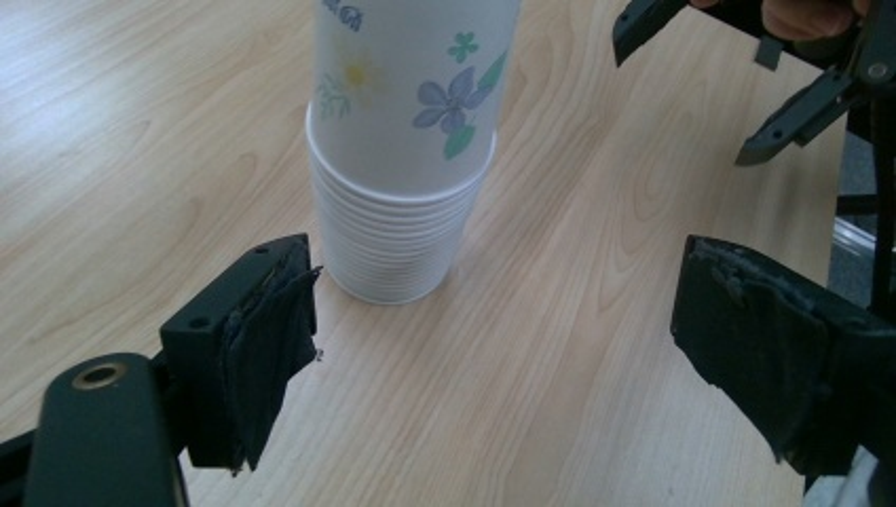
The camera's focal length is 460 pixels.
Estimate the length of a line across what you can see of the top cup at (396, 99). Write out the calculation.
True span ≈ 5.9 cm
Edge pixels: (313, 99), (499, 99)
Span in pixels = 499 - 313 = 186 px
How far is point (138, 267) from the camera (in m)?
0.228
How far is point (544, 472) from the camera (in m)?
0.214
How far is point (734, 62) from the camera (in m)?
0.403
